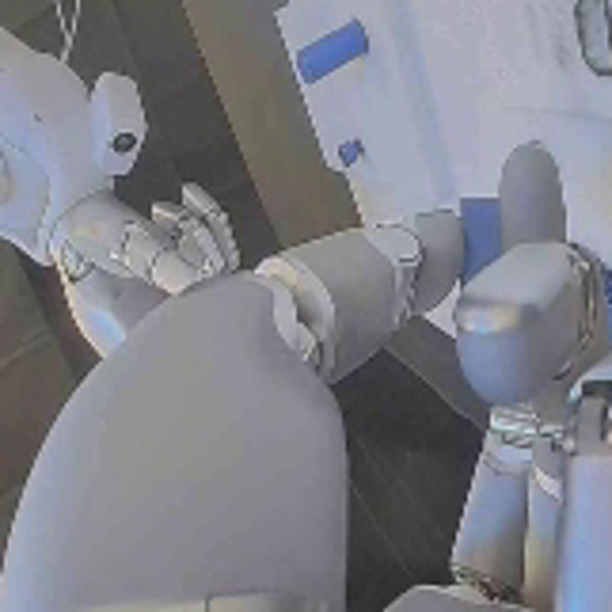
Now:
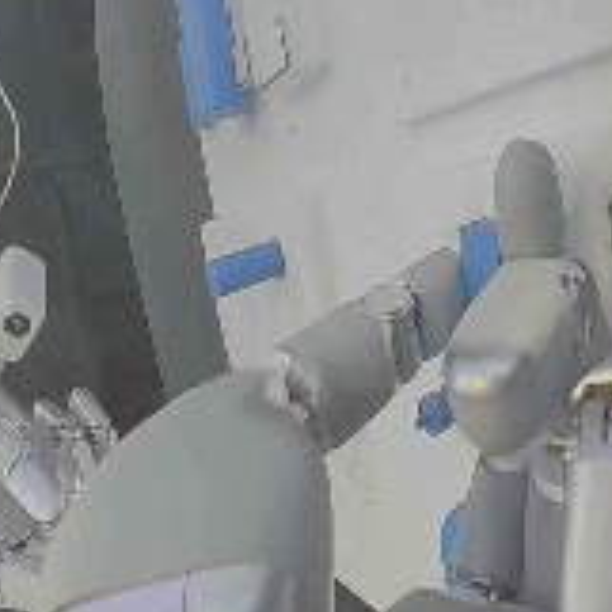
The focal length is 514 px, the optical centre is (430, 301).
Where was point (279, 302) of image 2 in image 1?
[365, 79]
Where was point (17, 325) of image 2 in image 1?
[123, 142]
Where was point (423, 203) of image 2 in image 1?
out of view
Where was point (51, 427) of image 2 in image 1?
[171, 222]
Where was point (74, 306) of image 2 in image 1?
[145, 105]
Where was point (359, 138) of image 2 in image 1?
out of view
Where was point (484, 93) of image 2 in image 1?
out of view
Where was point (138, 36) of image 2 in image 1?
out of view
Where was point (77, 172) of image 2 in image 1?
out of view
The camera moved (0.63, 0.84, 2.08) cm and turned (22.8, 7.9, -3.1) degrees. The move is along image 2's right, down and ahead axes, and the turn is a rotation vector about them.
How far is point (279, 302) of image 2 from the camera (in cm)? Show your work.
Match in image 1: (365, 79)
Lens distortion: too large to triangulate
Depth by eye ≈ 26.4 cm
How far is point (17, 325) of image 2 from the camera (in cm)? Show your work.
Match in image 1: (123, 142)
Lens distortion: too large to triangulate
Depth by eye ≈ 26.6 cm
